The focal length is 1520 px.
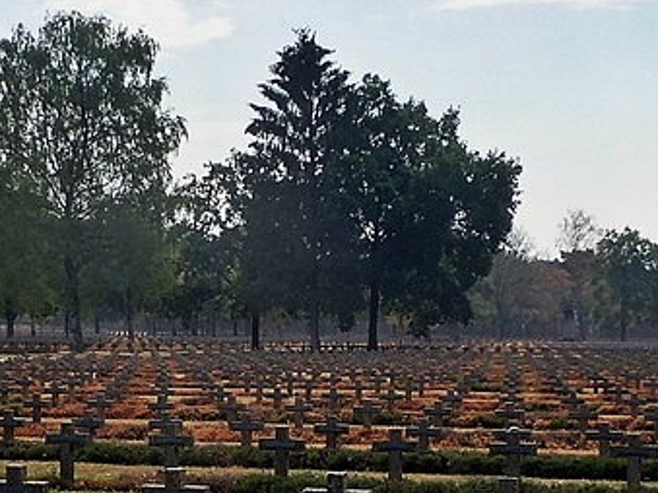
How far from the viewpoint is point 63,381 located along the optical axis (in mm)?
37290

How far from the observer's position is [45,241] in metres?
68.4

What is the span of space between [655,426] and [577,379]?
16.1m

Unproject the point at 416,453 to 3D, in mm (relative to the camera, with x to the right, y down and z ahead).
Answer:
(1126, 2653, 19512)

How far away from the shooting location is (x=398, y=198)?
255 ft

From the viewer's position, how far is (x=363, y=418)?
2668 centimetres

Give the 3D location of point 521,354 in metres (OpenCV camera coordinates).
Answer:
(8.12, 4.54, 63.96)

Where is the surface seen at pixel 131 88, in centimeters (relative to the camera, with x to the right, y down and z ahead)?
(-940, -753, 7197)

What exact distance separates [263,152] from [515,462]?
198 ft

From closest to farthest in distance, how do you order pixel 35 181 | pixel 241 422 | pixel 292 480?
pixel 292 480 < pixel 241 422 < pixel 35 181

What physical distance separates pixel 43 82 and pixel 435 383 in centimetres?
3829

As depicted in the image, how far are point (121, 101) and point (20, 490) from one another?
199 ft

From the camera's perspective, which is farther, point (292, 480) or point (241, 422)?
point (241, 422)

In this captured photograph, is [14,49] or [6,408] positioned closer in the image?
[6,408]

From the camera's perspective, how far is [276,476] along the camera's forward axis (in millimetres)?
17795

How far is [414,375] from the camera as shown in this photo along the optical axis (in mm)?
41615

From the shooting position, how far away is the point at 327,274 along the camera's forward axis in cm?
7586

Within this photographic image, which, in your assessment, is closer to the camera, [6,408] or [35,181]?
[6,408]

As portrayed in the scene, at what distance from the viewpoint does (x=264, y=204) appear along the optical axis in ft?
251

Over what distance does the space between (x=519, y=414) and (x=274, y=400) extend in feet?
21.0

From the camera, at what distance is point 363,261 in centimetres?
7720

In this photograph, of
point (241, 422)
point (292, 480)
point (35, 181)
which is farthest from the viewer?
point (35, 181)

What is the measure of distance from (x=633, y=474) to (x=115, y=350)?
53.4m
